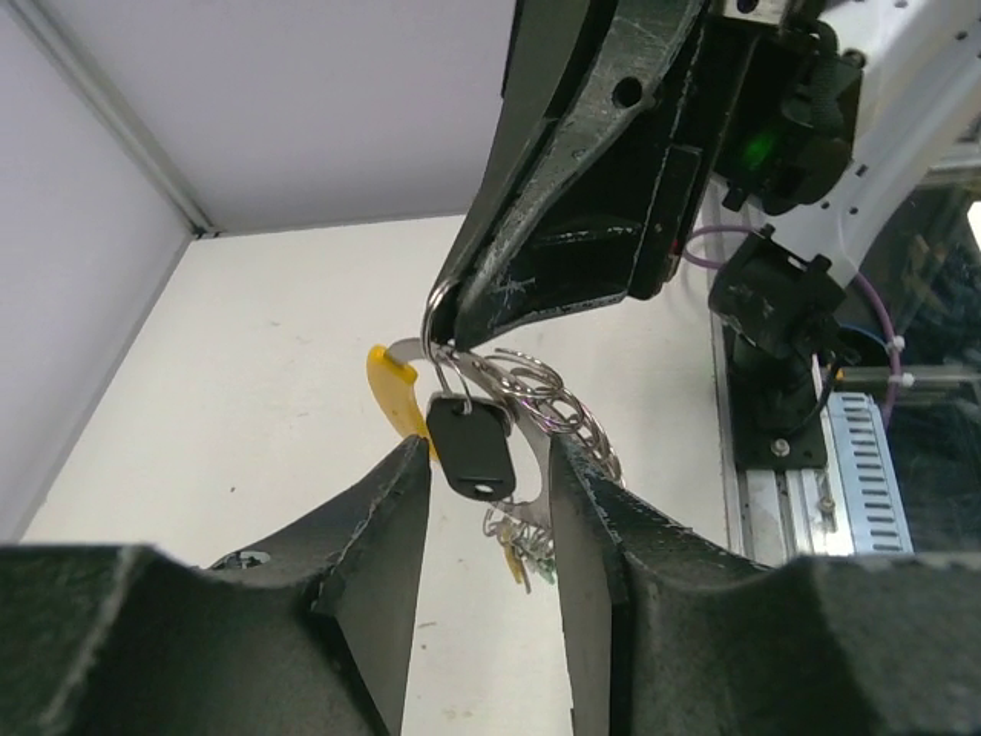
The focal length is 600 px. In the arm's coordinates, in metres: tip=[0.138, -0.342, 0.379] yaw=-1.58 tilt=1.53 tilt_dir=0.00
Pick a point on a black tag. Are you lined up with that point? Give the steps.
Black tag: pixel (468, 440)
Spot straight below the gripper: (607, 696)
Gap right in the picture ≈ -0.010 m
Gap up in the picture ≈ 0.011 m
Picture right, in the arm's axes = (cos(yaw), sin(yaw)) = (cos(-1.58), sin(-1.58)) = (-0.009, -1.000)
Picture up, in the arm's axes = (-sin(yaw), cos(yaw)) = (1.000, -0.009)
Move = gap right × picture right + gap up × picture up = -0.010 × (-0.009, -1.000) + 0.011 × (1.000, -0.009) = (0.011, 0.010) m
Target = tip + move = (0.138, -0.342) + (0.011, 0.010) = (0.149, -0.332) m
Length of the move = √(0.011² + 0.010²) = 0.015 m
Lined up (within 0.02 m)? 0.015 < 0.02, so yes
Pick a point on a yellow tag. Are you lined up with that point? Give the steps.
Yellow tag: pixel (390, 376)
Spot straight below the gripper: (607, 696)
Gap right in the picture ≈ -0.031 m
Gap up in the picture ≈ 0.029 m
Picture right, in the arm's axes = (cos(yaw), sin(yaw)) = (cos(-1.58), sin(-1.58)) = (-0.009, -1.000)
Picture up, in the arm's axes = (-sin(yaw), cos(yaw)) = (1.000, -0.009)
Move = gap right × picture right + gap up × picture up = -0.031 × (-0.009, -1.000) + 0.029 × (1.000, -0.009) = (0.029, 0.031) m
Target = tip + move = (0.138, -0.342) + (0.029, 0.031) = (0.167, -0.311) m
Length of the move = √(0.029² + 0.031²) = 0.042 m
Lined up (within 0.02 m)? 0.042 ≥ 0.02, so no
